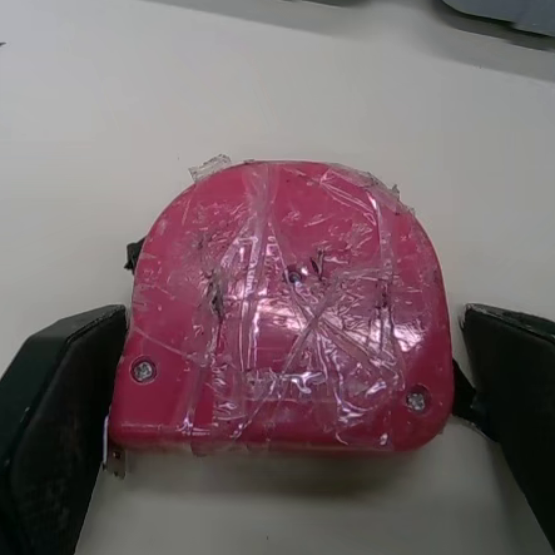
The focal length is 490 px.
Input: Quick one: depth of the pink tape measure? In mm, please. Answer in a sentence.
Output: The pink tape measure has a depth from the camera of 81 millimetres.
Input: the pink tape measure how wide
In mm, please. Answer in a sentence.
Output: In reality, the pink tape measure is 54 millimetres wide.
